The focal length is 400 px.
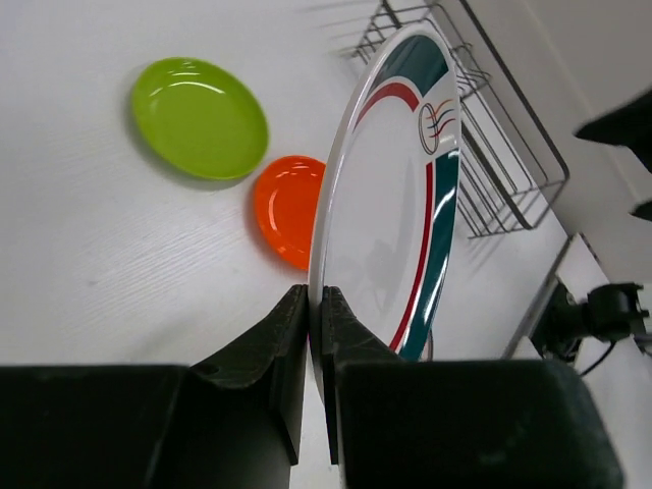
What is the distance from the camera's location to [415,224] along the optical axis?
26.2 cm

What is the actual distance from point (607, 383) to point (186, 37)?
0.943 meters

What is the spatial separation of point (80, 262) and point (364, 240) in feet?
0.868

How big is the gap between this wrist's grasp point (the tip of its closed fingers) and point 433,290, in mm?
145

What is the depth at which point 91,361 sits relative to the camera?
1.052 ft

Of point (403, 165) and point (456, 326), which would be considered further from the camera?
point (456, 326)

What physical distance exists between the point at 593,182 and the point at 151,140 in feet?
2.912

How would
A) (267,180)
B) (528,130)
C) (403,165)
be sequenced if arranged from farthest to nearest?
1. (528,130)
2. (267,180)
3. (403,165)

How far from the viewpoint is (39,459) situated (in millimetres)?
29

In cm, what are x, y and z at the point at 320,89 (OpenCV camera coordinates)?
(-1.2, -23.4, 57.7)

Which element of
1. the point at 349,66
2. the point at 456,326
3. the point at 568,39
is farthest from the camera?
the point at 568,39

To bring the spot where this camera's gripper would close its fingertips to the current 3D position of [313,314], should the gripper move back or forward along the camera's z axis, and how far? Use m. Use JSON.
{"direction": "back", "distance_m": 0.024}

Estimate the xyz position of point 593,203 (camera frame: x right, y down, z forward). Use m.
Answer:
(0.589, -0.105, 0.879)

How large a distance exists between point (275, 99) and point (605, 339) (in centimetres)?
64.3

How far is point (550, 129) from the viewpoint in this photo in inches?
34.02

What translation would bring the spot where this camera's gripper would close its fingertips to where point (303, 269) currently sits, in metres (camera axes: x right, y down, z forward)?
(-0.023, 0.006, 0.304)

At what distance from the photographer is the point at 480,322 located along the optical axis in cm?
62.0

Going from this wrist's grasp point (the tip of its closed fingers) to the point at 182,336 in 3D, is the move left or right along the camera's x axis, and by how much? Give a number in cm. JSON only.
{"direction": "left", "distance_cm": 12.9}

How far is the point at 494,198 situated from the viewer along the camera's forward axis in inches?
29.71

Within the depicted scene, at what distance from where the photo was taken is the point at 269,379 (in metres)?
0.064

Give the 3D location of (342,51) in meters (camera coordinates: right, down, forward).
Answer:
(0.022, -0.318, 0.635)

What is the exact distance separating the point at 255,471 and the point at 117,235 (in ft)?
1.159

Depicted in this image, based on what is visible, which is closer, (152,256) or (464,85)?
(152,256)

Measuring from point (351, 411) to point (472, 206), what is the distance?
72.1cm

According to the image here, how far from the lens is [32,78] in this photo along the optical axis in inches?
14.21

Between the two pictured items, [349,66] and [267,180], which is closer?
[267,180]

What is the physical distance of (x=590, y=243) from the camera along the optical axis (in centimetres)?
92.2
